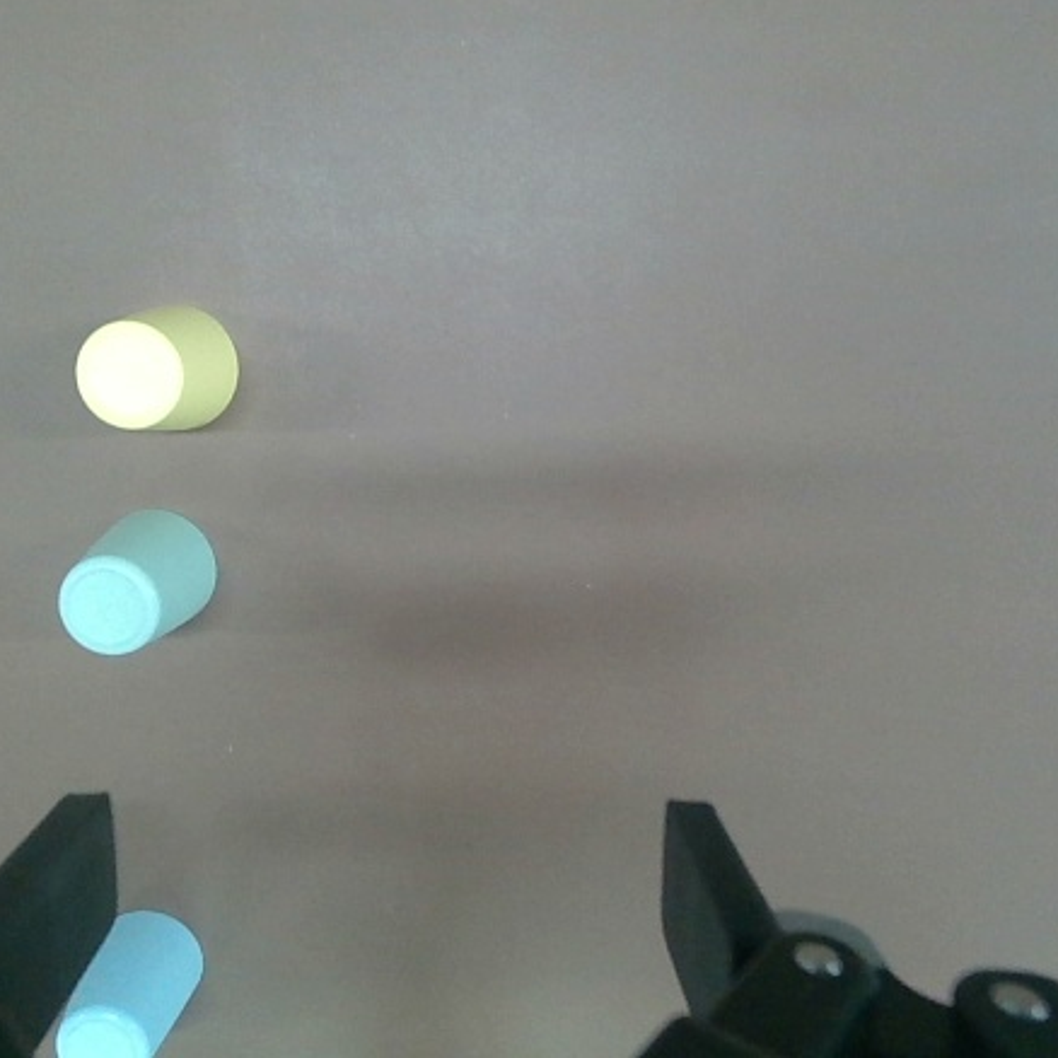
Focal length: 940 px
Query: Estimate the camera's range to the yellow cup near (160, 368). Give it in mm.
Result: 484 mm
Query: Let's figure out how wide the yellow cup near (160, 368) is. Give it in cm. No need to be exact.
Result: 6 cm
